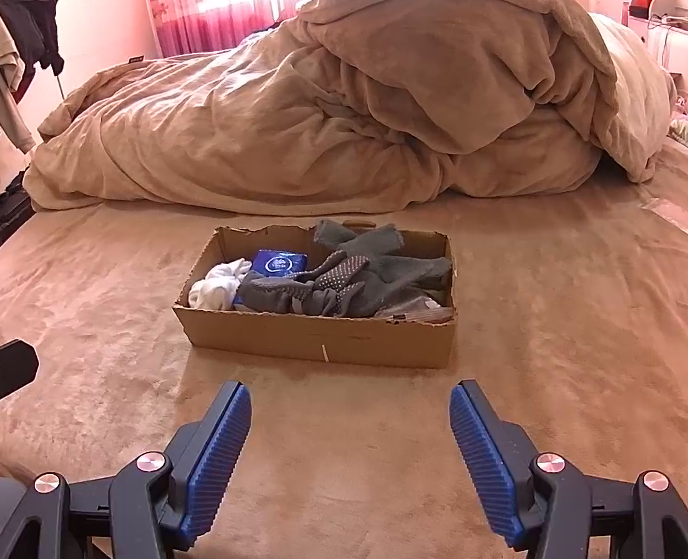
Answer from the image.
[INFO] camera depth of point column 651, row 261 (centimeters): 41.0
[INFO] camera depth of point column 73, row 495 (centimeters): 6.4
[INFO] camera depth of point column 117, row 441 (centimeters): 29.9
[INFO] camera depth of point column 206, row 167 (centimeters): 54.0
